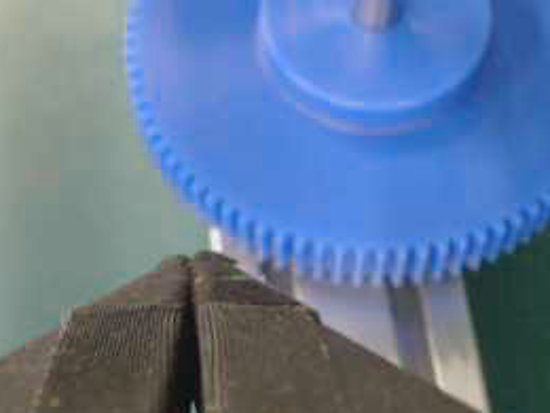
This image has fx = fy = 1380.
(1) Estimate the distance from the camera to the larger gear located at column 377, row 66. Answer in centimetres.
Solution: 31.5 centimeters
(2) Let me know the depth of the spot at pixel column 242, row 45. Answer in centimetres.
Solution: 32.8 centimeters
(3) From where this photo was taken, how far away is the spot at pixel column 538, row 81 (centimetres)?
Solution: 32.5 centimeters
